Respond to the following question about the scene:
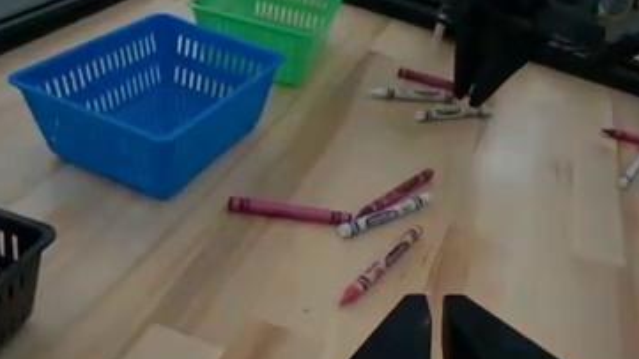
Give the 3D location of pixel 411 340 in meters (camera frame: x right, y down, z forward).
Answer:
(0.013, 0.023, 0.080)

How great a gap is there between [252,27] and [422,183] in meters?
0.198

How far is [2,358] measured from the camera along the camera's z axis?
28.0cm

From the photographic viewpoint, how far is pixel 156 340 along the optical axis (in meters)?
0.298

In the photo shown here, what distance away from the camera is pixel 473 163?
1.568ft

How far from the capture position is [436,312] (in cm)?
33.6

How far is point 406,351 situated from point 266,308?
0.256 metres

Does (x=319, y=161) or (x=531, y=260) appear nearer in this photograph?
(x=531, y=260)

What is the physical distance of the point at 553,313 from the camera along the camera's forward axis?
0.347 meters

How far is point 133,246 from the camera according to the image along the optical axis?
1.147ft

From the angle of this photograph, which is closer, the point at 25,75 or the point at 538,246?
the point at 25,75

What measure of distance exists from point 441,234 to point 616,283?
5.11 inches

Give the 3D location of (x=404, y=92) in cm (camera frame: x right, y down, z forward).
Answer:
(8.4, -8.4, 56.0)

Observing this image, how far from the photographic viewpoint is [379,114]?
0.522 metres

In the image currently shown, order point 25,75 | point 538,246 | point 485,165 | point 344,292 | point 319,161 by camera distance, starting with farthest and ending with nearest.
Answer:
1. point 485,165
2. point 319,161
3. point 538,246
4. point 25,75
5. point 344,292

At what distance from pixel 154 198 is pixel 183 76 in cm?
14.0

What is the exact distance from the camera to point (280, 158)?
444 mm

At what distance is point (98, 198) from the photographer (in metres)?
0.379

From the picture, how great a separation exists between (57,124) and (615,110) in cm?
54.8

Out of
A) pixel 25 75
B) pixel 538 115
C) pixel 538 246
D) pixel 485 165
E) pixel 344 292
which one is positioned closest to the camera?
pixel 344 292

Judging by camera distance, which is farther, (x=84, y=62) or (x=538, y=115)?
(x=538, y=115)

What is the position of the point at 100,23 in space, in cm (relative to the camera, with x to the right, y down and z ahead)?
(-20.4, -14.6, 58.1)

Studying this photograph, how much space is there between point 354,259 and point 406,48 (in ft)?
1.170
